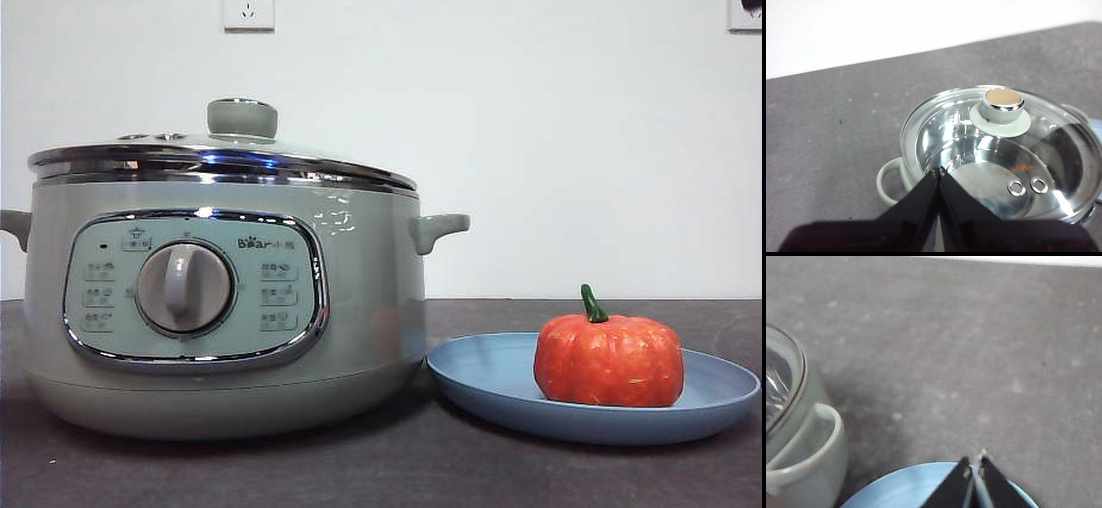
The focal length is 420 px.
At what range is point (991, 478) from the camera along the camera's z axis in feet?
0.36

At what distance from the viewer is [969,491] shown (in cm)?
10.5

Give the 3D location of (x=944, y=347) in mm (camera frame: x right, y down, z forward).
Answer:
(15, -47, 585)

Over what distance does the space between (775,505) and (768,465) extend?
33 millimetres

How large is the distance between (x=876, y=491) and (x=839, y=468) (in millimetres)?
42

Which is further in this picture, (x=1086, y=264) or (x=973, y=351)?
(x=1086, y=264)

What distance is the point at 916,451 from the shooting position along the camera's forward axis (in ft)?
1.47

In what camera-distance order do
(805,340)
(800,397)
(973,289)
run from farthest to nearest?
(973,289), (805,340), (800,397)

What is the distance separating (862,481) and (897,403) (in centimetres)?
11.1

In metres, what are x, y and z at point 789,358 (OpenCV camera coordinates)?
(-0.126, -0.021, 0.387)

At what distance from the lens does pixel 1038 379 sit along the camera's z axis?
0.51 meters

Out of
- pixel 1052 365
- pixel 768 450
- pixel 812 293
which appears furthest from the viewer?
pixel 812 293

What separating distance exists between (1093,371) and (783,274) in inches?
24.05

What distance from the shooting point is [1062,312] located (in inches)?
24.15

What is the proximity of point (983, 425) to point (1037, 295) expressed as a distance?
11.48 inches

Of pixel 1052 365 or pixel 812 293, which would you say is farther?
pixel 812 293

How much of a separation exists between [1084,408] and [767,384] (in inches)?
13.00

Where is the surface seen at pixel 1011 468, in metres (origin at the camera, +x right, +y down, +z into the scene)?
(0.076, 0.086, 0.414)

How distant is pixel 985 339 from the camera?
0.59 metres

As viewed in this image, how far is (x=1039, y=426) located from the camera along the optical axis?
45.1cm

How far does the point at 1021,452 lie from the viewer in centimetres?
42.7

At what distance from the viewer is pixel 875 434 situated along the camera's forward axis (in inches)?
18.79

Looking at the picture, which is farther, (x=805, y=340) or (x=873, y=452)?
(x=805, y=340)
